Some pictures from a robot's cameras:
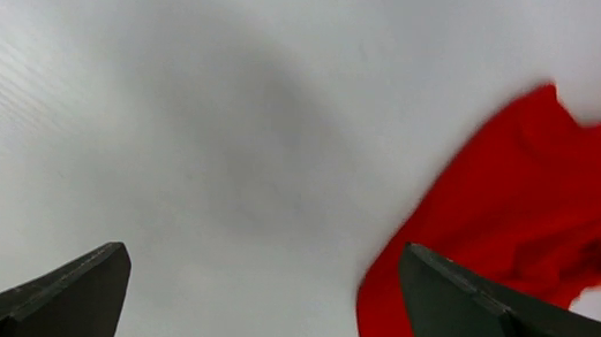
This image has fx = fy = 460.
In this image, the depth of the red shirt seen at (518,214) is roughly 27 cm.
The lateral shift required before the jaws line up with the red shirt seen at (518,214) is 15 cm right.
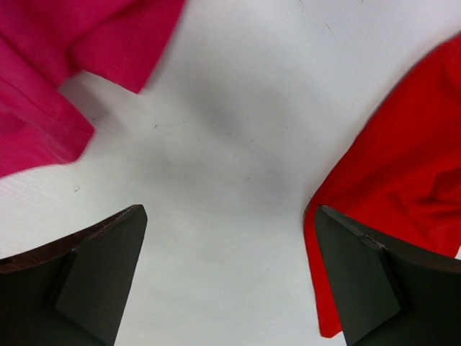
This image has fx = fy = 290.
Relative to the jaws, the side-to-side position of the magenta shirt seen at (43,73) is 9 cm left.
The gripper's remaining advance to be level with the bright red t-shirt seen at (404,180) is 4 cm.
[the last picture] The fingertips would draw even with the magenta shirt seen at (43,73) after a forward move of 5 cm.
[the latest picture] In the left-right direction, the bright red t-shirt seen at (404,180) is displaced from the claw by 12 cm right.
